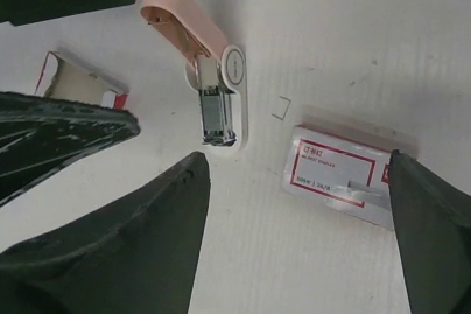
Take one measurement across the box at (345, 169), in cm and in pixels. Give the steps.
Actual size ~ 3.8 cm
Edge pixels: (334, 207), (354, 141)
Apparent size = sqrt((354 - 334)**2 + (207 - 141)**2) = 69 px
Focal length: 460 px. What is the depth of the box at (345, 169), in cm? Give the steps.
Depth = focal length * actual size / apparent size = 460 * 3.8 / 69 = 25.3 cm
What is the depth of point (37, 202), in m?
0.343
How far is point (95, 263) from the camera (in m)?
0.067
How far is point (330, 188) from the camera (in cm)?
24.6
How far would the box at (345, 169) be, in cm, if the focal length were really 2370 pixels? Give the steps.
Depth = focal length * actual size / apparent size = 2370 * 3.8 / 69 = 130.5 cm
